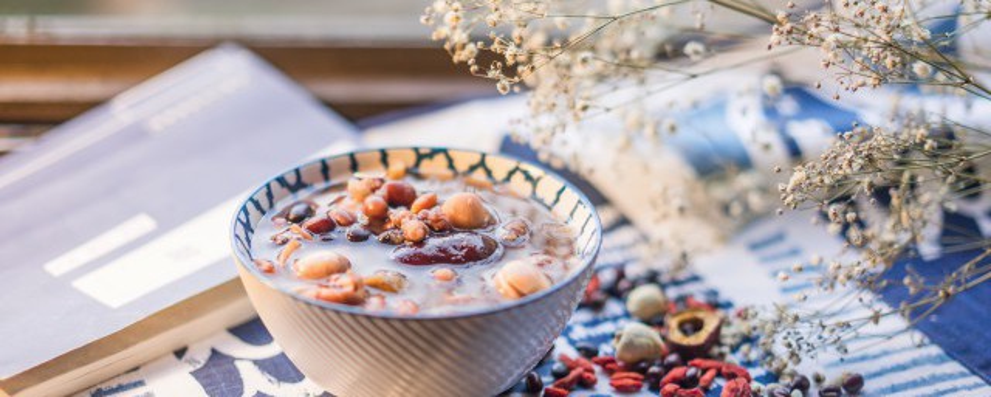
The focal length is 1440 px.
<question>Camera-to-bowl rim range? I need it in millimeters.</question>
<answer>420</answer>
<question>Camera-to-spot at pixel (50, 289) range? I need it in millimeters.</question>
<answer>515</answer>
<question>Camera-to-spot at pixel (13, 321) range? I need it in millimeters.</question>
<answer>493</answer>
<question>Camera-to-spot at pixel (104, 185) range? I need it in millimeters.</question>
<answer>579</answer>
<question>Camera-to-spot at pixel (555, 234) range? I need it in millimeters.</question>
<answer>487</answer>
